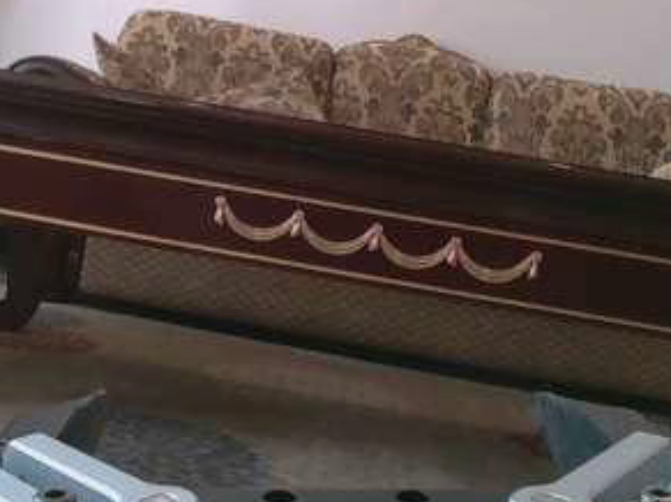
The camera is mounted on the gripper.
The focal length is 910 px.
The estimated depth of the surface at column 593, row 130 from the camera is 297 centimetres.
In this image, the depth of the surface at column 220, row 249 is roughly 127 centimetres.
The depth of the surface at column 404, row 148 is 120 centimetres.
